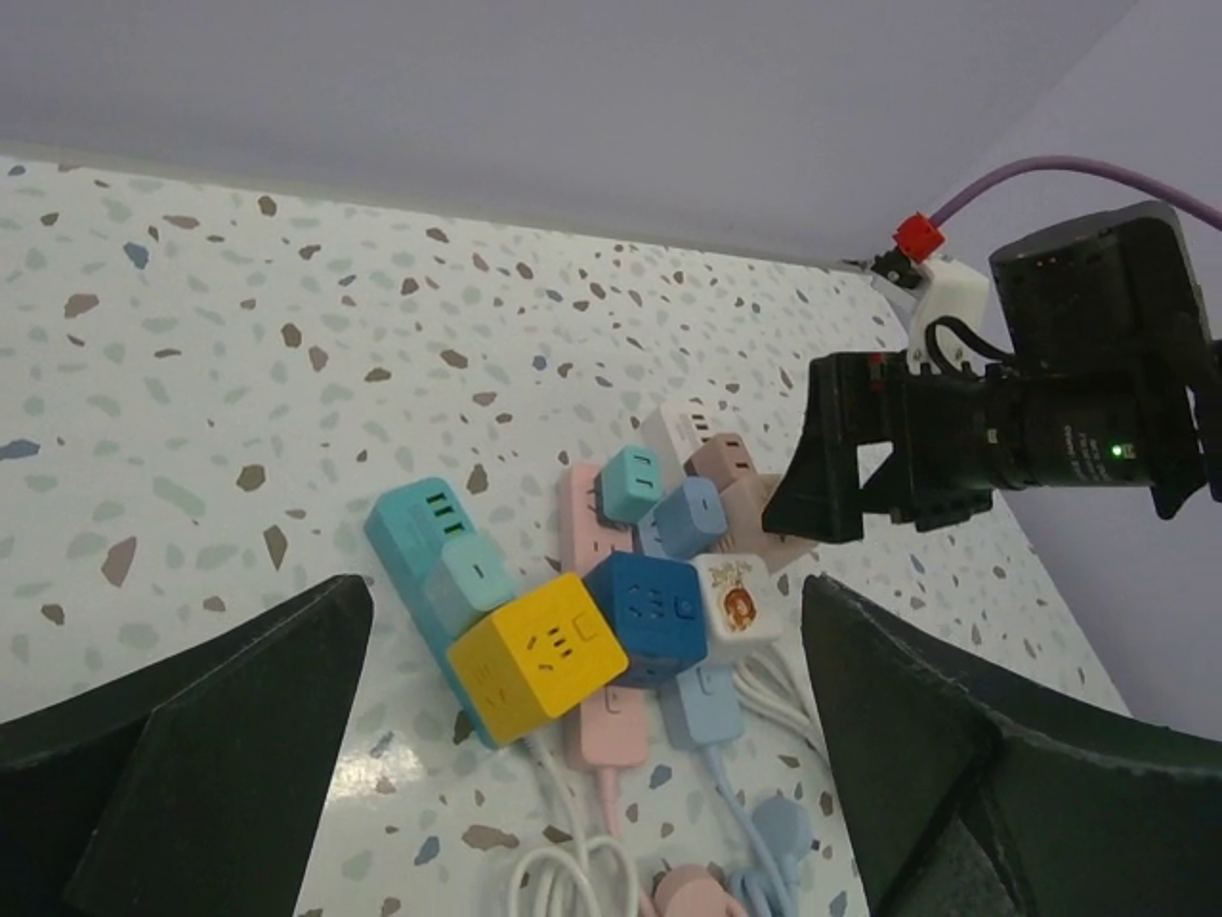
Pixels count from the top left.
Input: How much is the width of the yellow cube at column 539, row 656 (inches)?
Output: It's about 2.3 inches across.
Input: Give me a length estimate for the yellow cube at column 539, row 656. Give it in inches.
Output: My estimate is 3.2 inches.
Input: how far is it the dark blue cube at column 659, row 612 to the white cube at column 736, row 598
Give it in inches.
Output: My estimate is 2.3 inches.
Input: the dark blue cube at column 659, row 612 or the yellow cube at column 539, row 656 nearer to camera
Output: The yellow cube is the nearer one.
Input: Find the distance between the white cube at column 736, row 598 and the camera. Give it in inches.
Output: 17.6 inches, roughly.
